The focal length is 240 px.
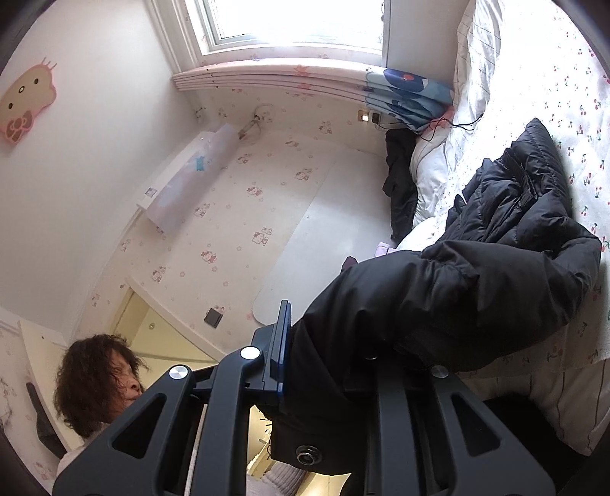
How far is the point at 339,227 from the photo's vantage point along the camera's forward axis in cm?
130.4

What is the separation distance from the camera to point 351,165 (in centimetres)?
149.7

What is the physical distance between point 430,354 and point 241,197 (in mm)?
1641

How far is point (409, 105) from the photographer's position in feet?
3.005

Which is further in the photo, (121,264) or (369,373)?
(121,264)

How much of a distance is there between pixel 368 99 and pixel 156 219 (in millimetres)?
1539

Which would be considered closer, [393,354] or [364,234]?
[393,354]

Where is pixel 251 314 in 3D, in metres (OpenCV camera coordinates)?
(-0.295, 0.355, 1.214)

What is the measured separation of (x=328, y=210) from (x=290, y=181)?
383 millimetres

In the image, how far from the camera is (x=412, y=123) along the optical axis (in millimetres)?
990

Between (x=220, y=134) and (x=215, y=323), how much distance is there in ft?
4.640

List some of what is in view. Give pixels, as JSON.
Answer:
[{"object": "jacket", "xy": [496, 267]}, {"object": "metal snap", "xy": [307, 458]}]

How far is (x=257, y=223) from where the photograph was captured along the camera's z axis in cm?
146.0

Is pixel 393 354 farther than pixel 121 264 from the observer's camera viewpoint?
No

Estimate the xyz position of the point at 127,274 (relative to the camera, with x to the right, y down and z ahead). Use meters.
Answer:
(-1.407, 0.204, 1.462)

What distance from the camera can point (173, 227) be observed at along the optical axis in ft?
5.023

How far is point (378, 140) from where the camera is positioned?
1.426 metres

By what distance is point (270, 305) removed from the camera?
1216 millimetres
